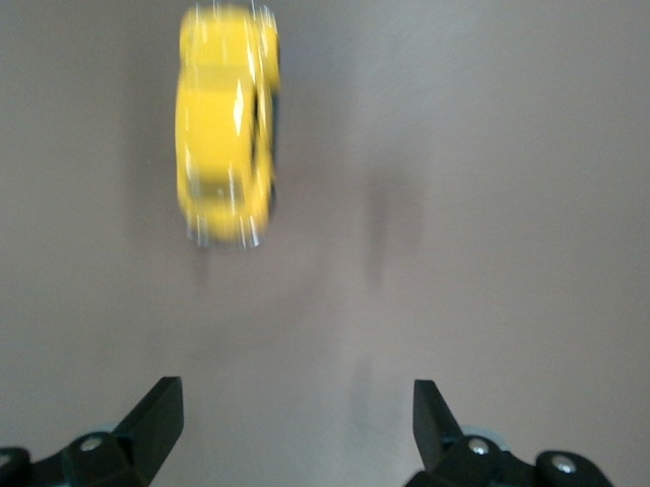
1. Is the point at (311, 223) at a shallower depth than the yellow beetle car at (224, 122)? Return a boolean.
false
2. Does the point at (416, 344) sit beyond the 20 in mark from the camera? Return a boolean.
false
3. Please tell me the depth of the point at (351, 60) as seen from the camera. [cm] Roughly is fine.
20 cm
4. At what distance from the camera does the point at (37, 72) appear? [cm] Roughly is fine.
20 cm
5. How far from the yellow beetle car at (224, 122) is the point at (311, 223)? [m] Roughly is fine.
0.07 m
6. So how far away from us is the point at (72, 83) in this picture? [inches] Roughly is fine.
8 in
